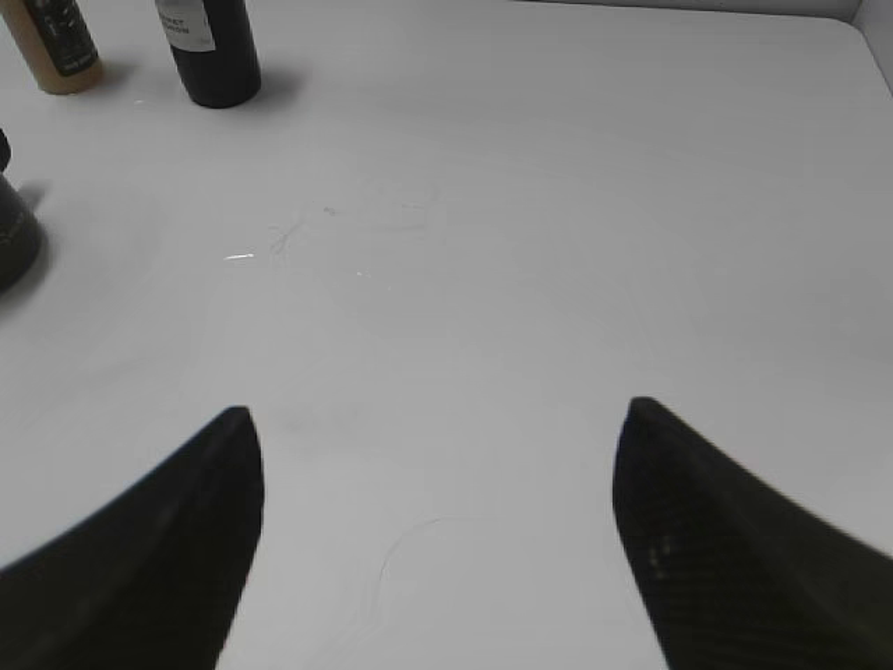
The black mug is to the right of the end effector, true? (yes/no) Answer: no
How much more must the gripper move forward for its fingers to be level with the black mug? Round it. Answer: 30 cm
